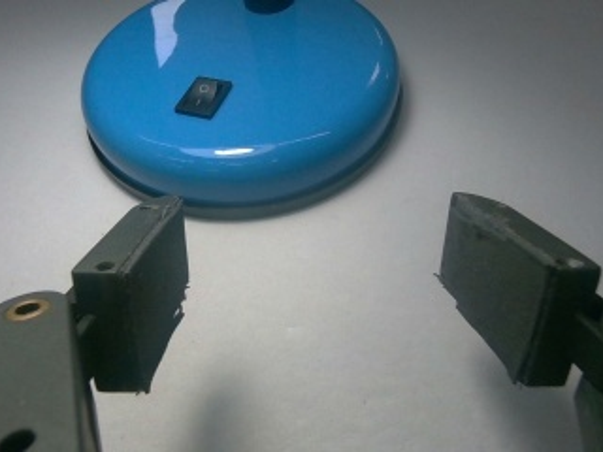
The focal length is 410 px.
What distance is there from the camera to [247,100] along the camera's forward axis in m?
0.155

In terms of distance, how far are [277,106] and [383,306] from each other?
3.22 inches

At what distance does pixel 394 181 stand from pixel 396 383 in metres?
0.077

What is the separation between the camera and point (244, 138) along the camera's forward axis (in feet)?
0.477

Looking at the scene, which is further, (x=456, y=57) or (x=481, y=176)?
(x=456, y=57)

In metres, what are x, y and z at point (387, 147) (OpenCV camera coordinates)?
(0.036, -0.033, 0.174)

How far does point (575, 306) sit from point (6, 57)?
276mm

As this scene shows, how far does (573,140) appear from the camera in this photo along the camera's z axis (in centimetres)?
17.6

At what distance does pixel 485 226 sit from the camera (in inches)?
3.30

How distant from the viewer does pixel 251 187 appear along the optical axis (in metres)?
0.145

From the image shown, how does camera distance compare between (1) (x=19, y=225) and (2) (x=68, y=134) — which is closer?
(1) (x=19, y=225)

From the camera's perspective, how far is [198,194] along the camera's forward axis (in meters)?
0.147

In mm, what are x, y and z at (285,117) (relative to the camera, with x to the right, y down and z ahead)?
(-6, -40, 151)

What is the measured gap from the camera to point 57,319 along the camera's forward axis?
0.061 meters

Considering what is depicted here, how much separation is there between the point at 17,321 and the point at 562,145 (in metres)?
0.196

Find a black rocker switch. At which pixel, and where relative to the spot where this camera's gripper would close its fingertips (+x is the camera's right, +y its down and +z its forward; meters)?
(204,95), offset (-0.041, -0.056, 0.042)

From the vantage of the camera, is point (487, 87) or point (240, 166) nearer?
point (240, 166)

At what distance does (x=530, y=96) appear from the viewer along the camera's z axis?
19.2 cm
